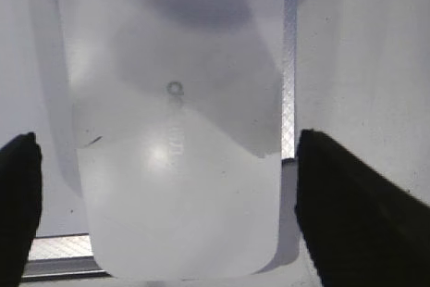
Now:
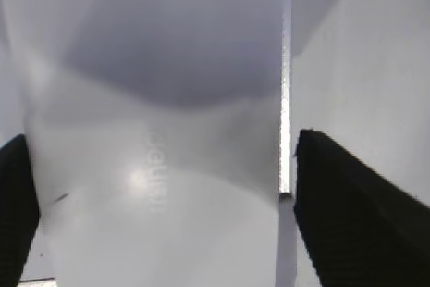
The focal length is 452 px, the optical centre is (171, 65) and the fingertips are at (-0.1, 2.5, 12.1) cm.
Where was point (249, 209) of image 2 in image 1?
[255, 173]
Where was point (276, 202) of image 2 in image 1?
[279, 166]
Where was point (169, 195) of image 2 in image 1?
[186, 149]
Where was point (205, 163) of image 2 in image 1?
[217, 119]
